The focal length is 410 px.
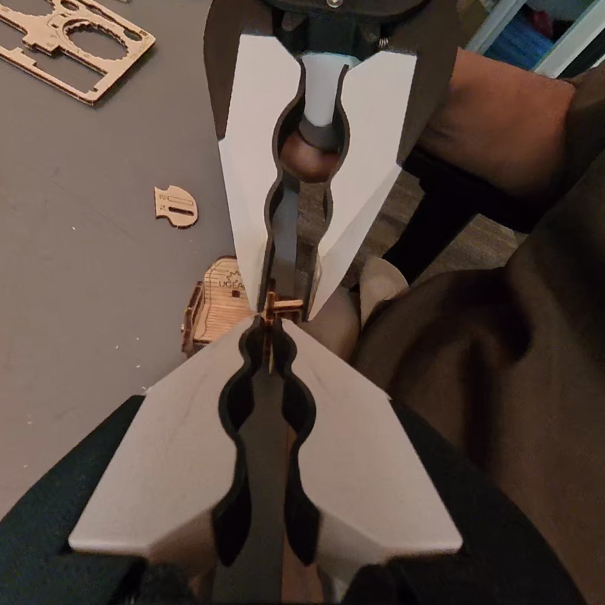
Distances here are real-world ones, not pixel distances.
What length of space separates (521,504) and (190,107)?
28.3 centimetres

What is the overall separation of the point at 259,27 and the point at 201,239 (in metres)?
0.09

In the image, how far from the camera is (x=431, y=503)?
0.225ft

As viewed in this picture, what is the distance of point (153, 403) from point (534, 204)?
36.1cm

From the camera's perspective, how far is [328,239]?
0.499 ft

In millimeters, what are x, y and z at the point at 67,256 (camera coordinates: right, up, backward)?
(-102, 19, -173)

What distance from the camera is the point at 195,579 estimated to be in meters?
0.06

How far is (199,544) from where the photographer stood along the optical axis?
6.1 centimetres

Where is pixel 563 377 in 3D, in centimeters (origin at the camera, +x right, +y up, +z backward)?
(11.4, -3.5, -18.7)

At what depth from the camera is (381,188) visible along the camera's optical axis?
15.7 centimetres

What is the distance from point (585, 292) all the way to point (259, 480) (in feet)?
0.58

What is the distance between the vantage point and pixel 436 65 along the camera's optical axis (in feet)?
0.54

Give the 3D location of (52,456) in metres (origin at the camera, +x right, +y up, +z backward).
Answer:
(-0.085, -0.053, -0.127)

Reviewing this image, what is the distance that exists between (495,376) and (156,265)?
0.17m

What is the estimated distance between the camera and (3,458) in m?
0.12

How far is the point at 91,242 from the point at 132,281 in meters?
0.03

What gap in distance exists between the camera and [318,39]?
17.8 cm

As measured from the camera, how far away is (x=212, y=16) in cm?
16.7
